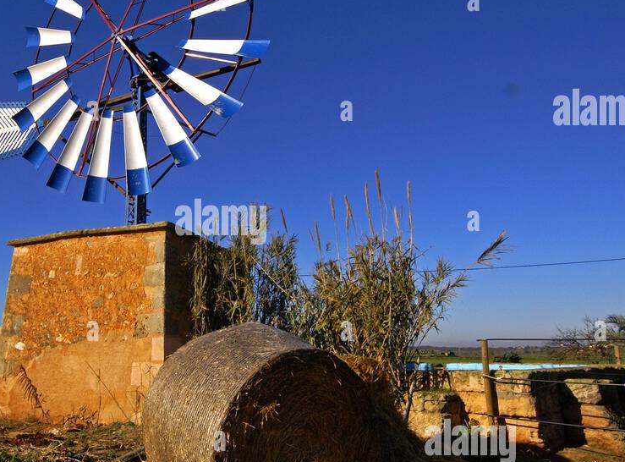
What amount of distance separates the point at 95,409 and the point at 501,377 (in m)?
6.76

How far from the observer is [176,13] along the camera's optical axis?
37.0ft

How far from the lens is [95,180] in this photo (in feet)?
34.9

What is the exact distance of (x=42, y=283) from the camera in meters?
9.35

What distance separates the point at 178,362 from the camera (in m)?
4.62

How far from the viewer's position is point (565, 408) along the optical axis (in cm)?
954

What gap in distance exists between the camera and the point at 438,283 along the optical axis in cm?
705

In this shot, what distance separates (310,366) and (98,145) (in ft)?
28.1

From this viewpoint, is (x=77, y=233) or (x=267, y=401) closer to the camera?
(x=267, y=401)

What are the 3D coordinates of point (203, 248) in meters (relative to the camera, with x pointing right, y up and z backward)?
(-2.01, -0.31, -9.29)

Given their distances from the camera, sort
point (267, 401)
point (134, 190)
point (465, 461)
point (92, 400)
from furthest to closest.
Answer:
point (134, 190) → point (92, 400) → point (465, 461) → point (267, 401)

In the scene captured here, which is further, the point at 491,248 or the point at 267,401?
the point at 491,248

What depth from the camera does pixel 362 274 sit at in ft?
23.7

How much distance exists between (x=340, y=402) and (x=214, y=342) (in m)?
1.27

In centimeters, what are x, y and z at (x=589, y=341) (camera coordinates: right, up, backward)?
(1046, -434, -2214)

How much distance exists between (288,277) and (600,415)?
551 centimetres

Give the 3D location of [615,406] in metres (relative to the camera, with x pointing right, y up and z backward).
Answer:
(5.29, -3.17, -10.25)

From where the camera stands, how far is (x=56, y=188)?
1077 cm

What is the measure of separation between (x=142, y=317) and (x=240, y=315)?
172cm

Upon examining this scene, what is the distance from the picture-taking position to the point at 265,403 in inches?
165

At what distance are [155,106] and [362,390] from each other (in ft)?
26.4

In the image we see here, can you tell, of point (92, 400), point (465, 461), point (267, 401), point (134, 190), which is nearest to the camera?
point (267, 401)
